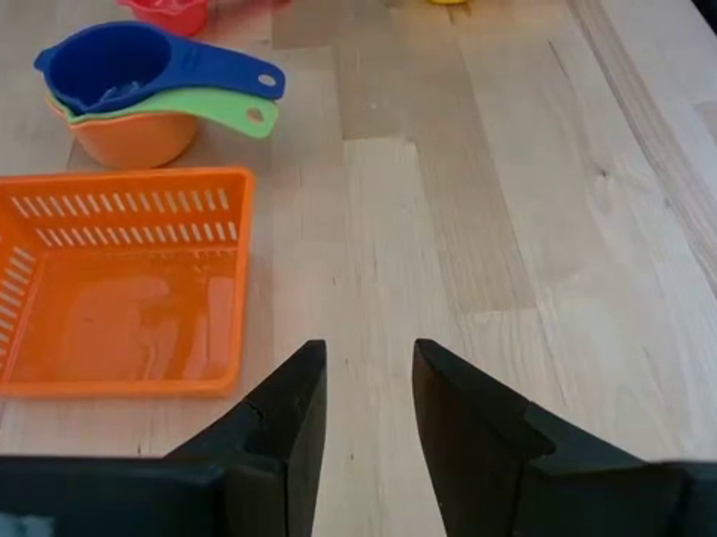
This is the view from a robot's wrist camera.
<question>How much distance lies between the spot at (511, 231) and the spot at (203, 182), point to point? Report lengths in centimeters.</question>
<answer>Approximately 17.6 centimeters.</answer>
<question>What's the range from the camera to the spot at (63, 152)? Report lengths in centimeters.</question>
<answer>Approximately 32.1 centimeters.</answer>
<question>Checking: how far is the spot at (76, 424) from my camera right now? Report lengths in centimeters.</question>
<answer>Around 23.1 centimeters.</answer>
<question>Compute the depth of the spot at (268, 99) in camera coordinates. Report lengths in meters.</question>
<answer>Roughly 0.278 meters.</answer>
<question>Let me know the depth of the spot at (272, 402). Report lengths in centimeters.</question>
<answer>Depth: 7.3 centimeters.</answer>
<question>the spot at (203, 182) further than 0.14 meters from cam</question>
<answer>Yes</answer>
